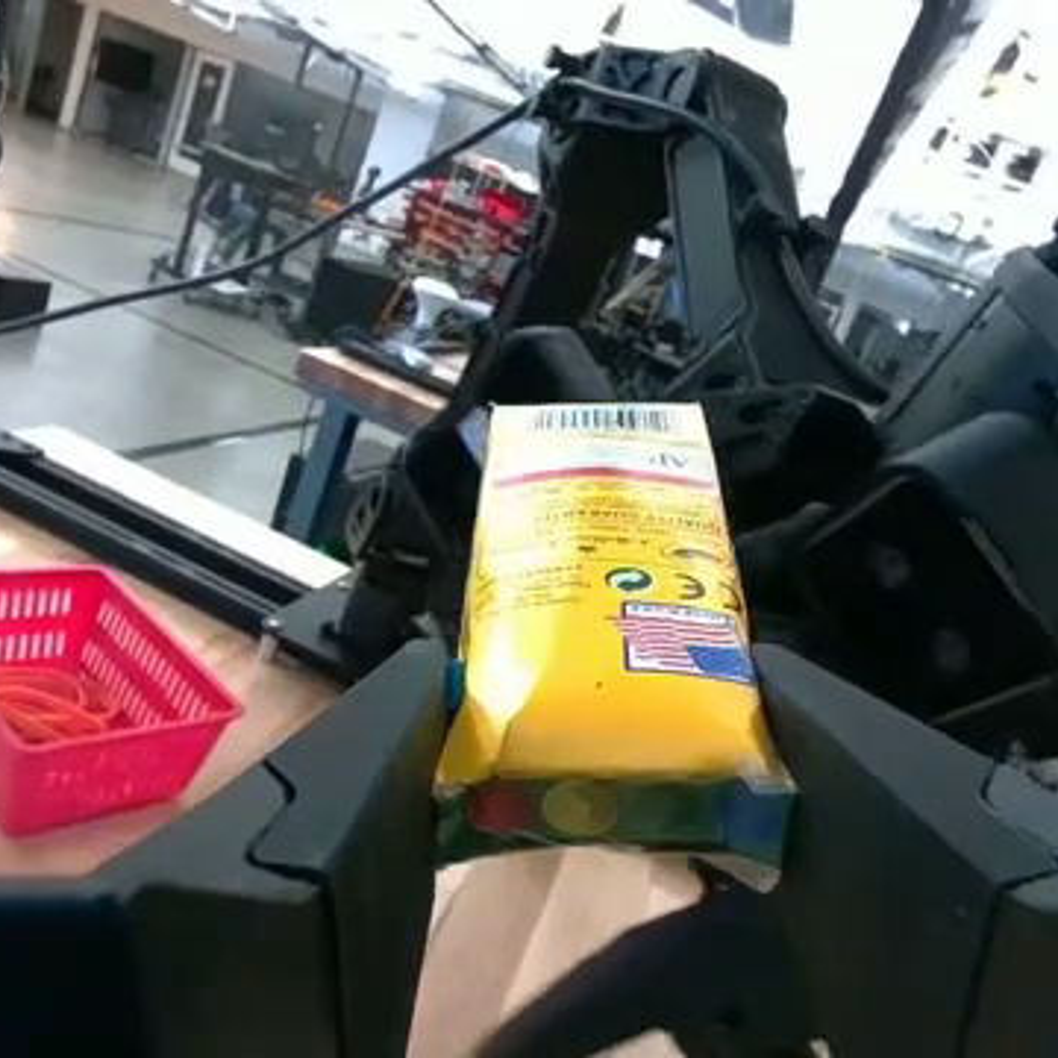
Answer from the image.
How wide must the gripper open to fit around the yellow rectangular crayon box? Reply in plain English. Answer: 0.031 m, roughly.
depth from camera for the yellow rectangular crayon box
Reply in plain English. Answer: Roughly 0.101 m from the viewpoint.
